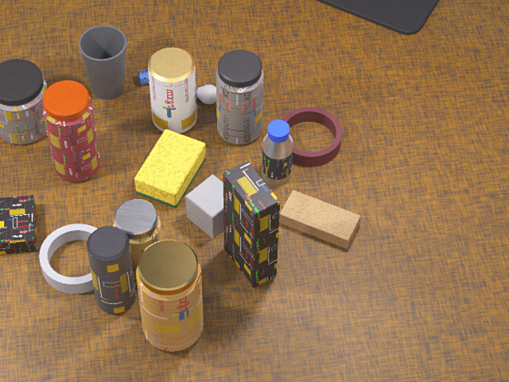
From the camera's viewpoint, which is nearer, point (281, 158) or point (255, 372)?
point (255, 372)

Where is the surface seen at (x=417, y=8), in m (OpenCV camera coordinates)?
(0.259, -0.289, 1.940)

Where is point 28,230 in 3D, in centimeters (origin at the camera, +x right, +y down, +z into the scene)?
(-30.6, 5.3, 165.9)

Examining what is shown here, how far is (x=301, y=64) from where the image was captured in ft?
6.17

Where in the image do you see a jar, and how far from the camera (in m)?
(239,96), 1.693 m

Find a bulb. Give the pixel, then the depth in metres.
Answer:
(207,94), 1.809 metres

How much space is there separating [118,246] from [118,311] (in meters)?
0.13

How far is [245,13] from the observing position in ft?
6.38

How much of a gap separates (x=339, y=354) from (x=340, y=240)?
16.8 centimetres

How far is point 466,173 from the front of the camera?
1761mm

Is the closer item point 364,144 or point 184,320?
point 184,320

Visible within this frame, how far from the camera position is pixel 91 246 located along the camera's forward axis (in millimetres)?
1518

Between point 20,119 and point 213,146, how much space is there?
279mm

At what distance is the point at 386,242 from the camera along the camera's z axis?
1.69 metres

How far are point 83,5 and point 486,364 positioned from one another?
855mm

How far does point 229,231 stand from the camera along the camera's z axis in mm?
1623

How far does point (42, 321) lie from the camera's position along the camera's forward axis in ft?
5.28

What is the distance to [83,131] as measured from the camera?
1.66 m

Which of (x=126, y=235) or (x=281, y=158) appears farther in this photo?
(x=281, y=158)
